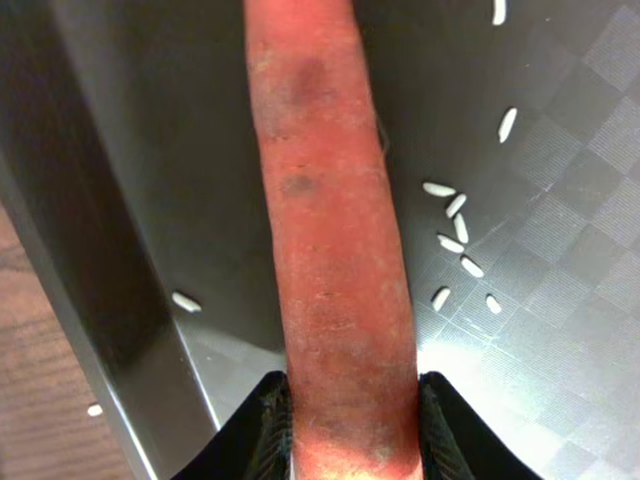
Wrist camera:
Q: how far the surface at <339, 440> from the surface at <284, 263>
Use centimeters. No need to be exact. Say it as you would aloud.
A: Three centimetres
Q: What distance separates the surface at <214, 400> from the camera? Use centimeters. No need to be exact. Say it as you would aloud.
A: Eleven centimetres
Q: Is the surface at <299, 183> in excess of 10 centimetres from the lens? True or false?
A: False
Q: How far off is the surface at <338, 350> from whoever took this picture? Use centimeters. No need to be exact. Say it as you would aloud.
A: Eight centimetres
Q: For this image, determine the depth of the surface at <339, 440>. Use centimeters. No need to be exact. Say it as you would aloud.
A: Eight centimetres
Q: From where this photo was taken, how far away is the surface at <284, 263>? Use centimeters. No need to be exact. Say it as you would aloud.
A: Eight centimetres
